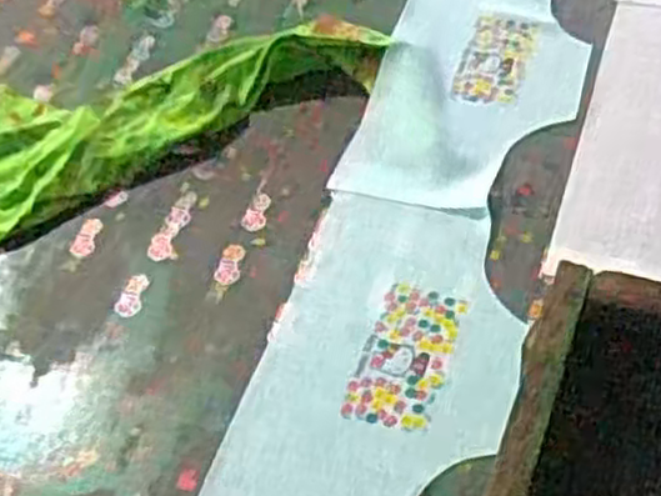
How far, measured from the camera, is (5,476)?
1.682 feet

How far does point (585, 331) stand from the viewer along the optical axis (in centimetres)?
48.2

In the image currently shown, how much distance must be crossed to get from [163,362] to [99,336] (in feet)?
0.156

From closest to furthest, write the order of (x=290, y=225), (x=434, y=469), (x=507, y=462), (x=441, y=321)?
(x=507, y=462), (x=434, y=469), (x=441, y=321), (x=290, y=225)

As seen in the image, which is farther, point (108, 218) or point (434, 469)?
point (108, 218)

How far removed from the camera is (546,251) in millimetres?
577

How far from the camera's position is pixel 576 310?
48.6 cm

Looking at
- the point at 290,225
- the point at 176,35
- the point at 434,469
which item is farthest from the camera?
the point at 176,35

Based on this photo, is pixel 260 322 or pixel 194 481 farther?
pixel 260 322

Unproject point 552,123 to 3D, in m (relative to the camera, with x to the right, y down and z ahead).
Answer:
(0.163, -0.091, 0.647)

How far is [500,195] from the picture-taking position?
0.606m

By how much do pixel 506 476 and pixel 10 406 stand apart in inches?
11.69

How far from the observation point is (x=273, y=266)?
0.594 meters

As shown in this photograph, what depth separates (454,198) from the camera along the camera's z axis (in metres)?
0.607

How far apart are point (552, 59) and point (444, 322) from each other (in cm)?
26.7

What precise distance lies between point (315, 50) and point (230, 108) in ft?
0.258

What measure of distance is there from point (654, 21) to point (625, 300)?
32.4cm

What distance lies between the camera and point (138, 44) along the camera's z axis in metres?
0.774

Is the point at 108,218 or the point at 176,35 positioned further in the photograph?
the point at 176,35

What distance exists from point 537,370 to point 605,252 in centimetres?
14.3

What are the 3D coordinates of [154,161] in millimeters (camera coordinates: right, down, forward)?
(-121, -59, 662)

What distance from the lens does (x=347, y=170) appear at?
25.06 inches

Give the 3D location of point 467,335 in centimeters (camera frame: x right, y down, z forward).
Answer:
(8.4, 5.3, 53.4)
